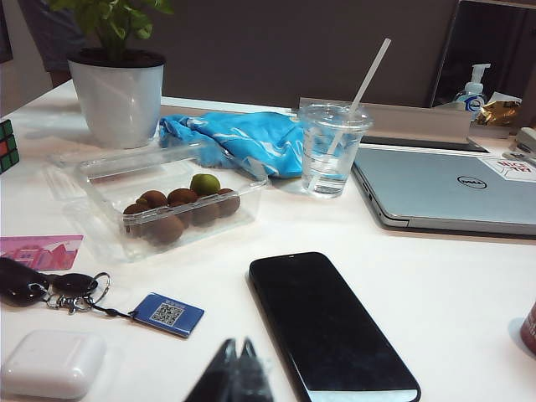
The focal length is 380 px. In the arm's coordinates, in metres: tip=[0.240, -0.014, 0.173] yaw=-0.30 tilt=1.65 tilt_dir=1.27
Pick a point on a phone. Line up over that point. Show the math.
Phone: pixel (331, 327)
Spot straight below the gripper: below the image
Gap right in the image ~ 0.064 m
Gap up in the image ~ 0.159 m
Image right, in the arm's axes = (cos(yaw), sin(yaw)) = (cos(-0.30), sin(-0.30)) = (0.955, -0.296)
Image up, in the arm's axes = (-sin(yaw), cos(yaw)) = (0.296, 0.955)
Move = gap right * image right + gap up * image up = 0.064 * (0.955, -0.296) + 0.159 * (0.296, 0.955) = (0.108, 0.133) m
Target = tip + move = (0.240, -0.014) + (0.108, 0.133) = (0.348, 0.119) m
Length of the move = sqrt(0.108**2 + 0.133**2) = 0.171 m
Lined up before moving (within 0.02 m)? 0.171 >= 0.02, so no
